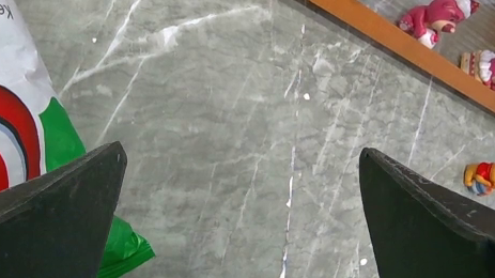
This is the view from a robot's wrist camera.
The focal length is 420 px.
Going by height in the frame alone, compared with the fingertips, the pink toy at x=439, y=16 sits higher.
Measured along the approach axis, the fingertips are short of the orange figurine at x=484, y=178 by 14 cm.
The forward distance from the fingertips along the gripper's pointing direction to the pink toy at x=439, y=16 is 24 cm.
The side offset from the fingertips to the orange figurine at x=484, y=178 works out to 25 cm to the right.
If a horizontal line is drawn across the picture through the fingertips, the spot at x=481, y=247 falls below it.
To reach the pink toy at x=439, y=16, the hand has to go right.
